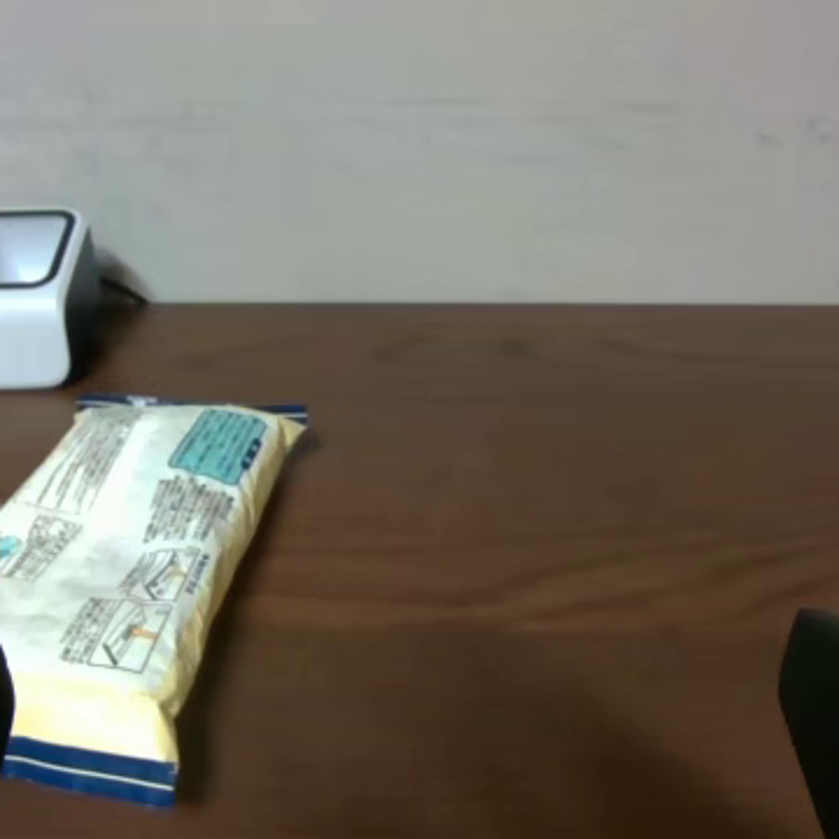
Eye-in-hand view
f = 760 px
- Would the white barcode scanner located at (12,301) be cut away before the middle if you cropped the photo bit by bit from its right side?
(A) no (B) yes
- A
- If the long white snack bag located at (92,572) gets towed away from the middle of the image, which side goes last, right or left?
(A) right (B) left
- A
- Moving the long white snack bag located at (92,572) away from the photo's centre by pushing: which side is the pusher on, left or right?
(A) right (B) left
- A
